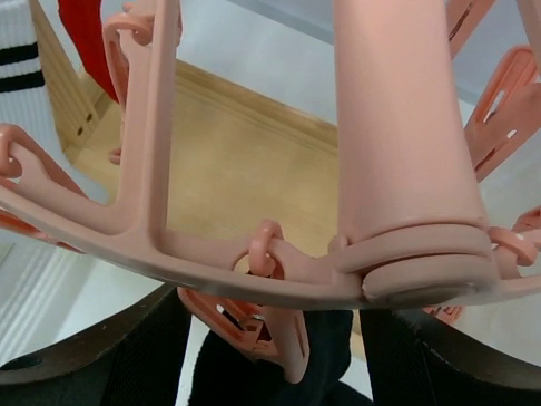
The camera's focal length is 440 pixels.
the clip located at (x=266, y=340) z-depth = 13.1 cm
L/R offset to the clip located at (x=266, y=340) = 0.2 cm to the left
